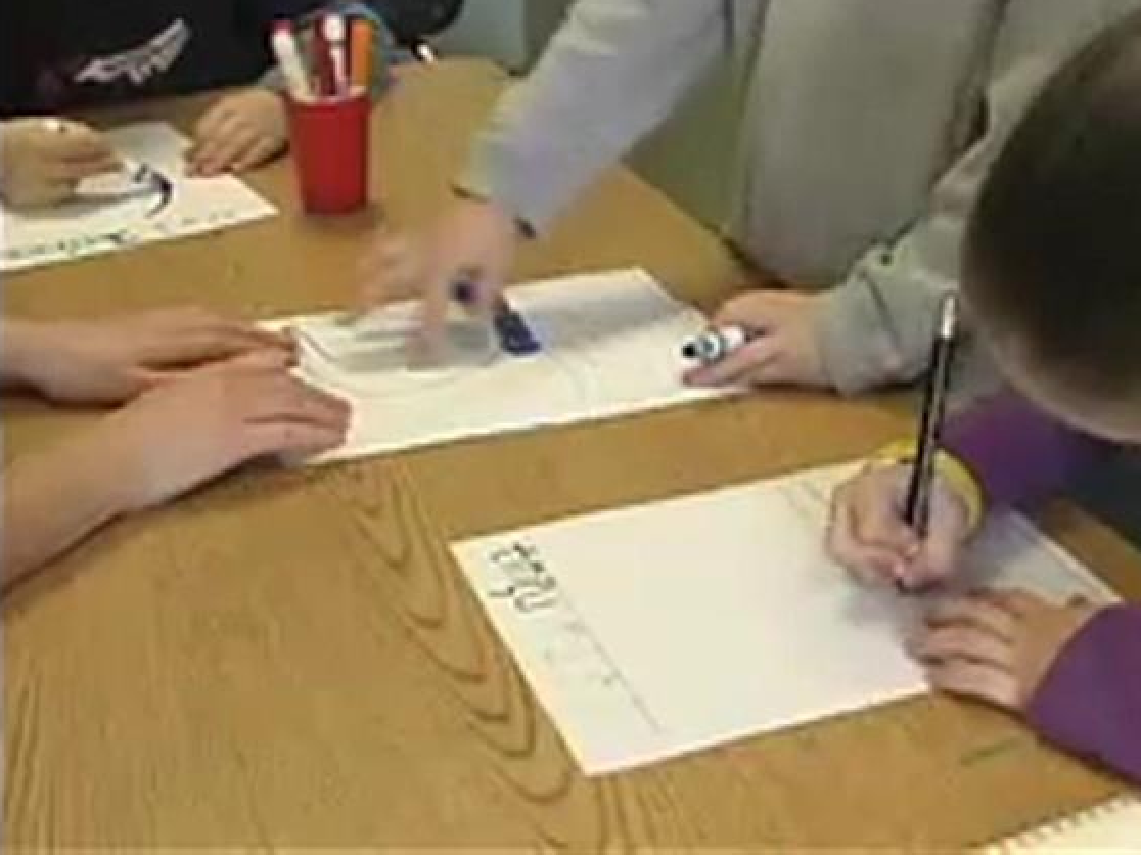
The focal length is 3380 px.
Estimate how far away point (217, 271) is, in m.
1.92
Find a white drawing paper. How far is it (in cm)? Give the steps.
Location: (716, 618)
Opposite edges: (501, 637), (1103, 588)
Size in pixels = √((1103 − 501)² + (637 − 588)²) = 604 px
Real size ≈ 27.7 cm
Depth = focal length × real size / size in pixels = 3380 × 27.7 / 604 = 155.0 cm
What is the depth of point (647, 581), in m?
1.58
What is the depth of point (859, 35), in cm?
185.6
